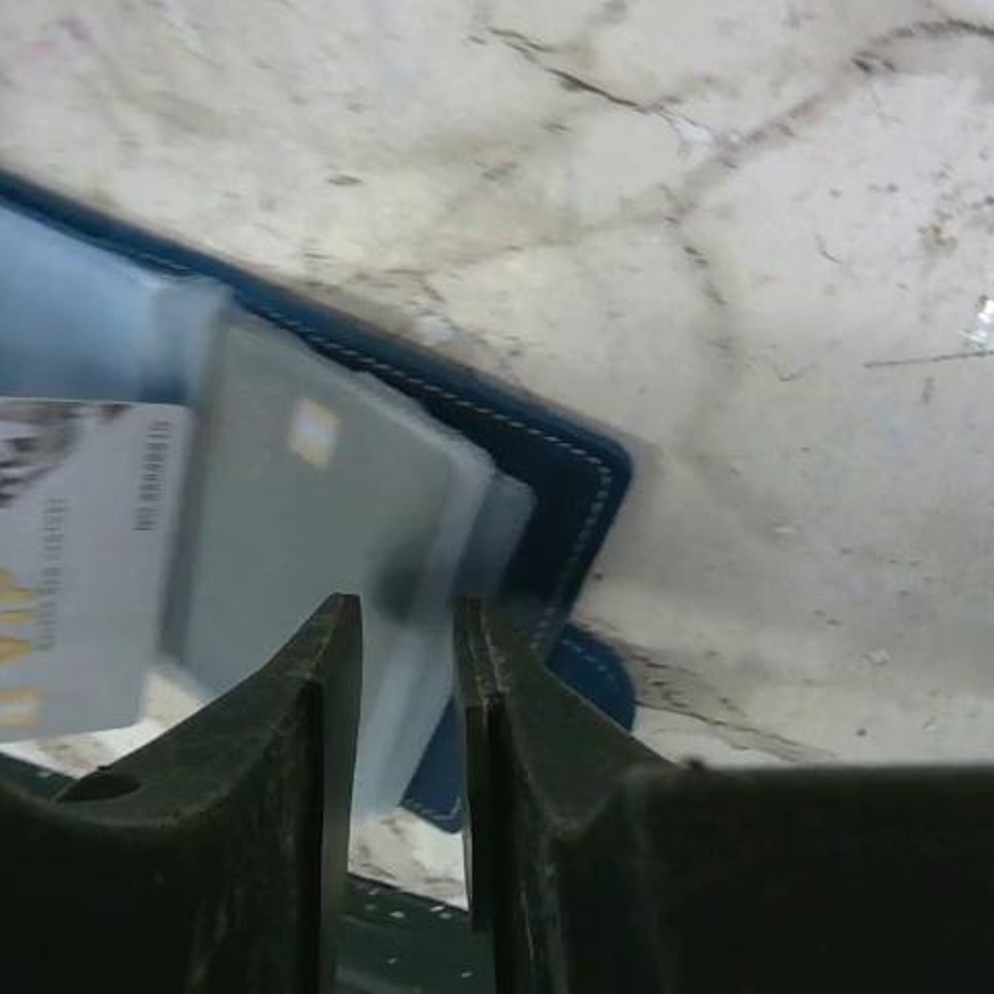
* **the card holder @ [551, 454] lateral side vs the fingertips:** right
* **the pale grey VIP card @ [21, 491] lateral side vs the fingertips:** left
* **measured depth of the card holder (mm):** 149
* **forward gap from the jaw tips along the tool axis to the pale grey VIP card @ [21, 491] (mm):** 20
